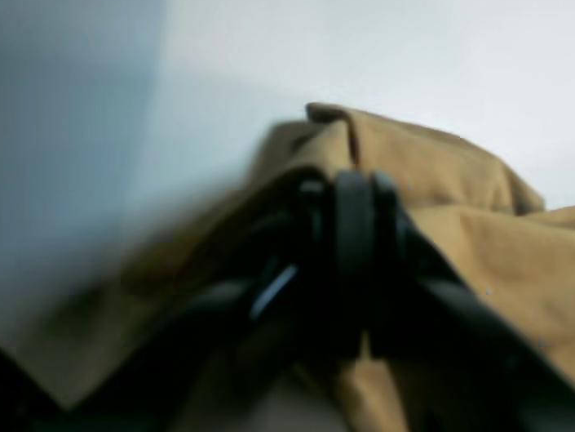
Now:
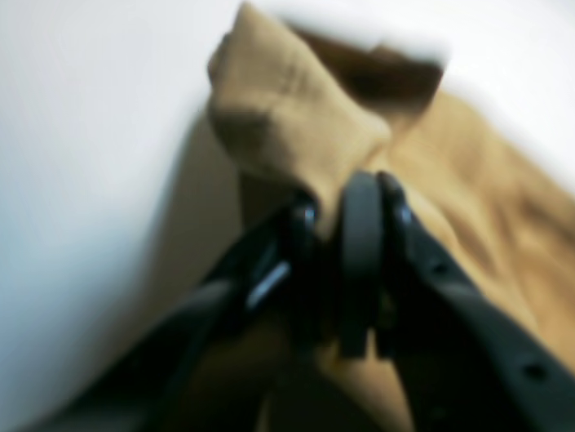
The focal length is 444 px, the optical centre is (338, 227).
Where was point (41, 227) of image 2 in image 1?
[417, 49]
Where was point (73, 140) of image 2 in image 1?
out of view
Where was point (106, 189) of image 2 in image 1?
[462, 45]
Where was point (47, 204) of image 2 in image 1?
[424, 35]
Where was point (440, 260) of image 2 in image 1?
on the gripper
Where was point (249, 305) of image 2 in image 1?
on the gripper
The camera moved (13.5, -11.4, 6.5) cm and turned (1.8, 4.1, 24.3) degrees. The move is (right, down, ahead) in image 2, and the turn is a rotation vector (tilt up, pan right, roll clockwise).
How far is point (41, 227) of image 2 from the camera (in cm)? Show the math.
Match in image 1: (417, 49)
Lens distortion: small
Corrected for the turn = (417, 49) rotated by (-1.8, -4.1, -24.3) degrees = (309, 55)
Disparity in x = 309 - 41 = 268 px
Pixels from centre = 309 - 338 = -29 px
Depth = (focal length × move right - pixels from centre × move ahead) / disparity = (444 × 13.5 - (-29) × 6.5) / 268 = (5994 - (-188.5)) / 268 = 6182.5 / 268 = 23.1 cm
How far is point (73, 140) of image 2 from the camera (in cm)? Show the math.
Match in image 1: out of view, so can't triangulate
Depth ≈ 25.0 cm
